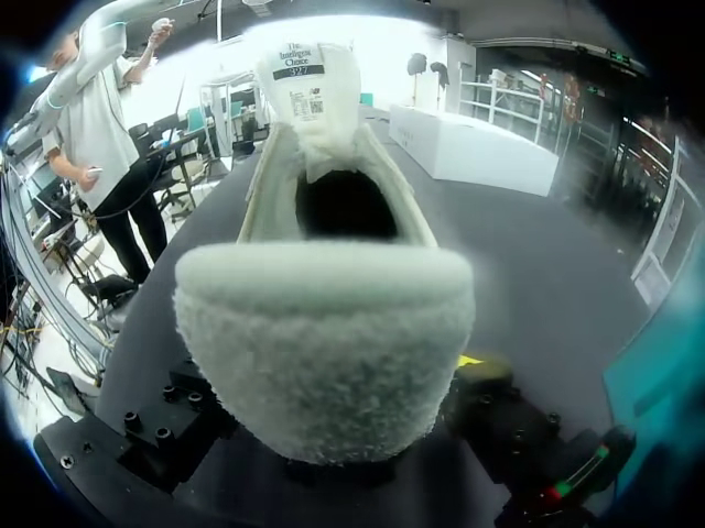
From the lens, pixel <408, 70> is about 3031 millimeters away.
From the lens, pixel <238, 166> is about 433 millimeters away.
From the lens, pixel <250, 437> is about 90 millimeters away.
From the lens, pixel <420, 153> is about 383 millimeters away.
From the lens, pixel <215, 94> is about 1339 millimeters away.
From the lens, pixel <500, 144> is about 284 millimeters away.
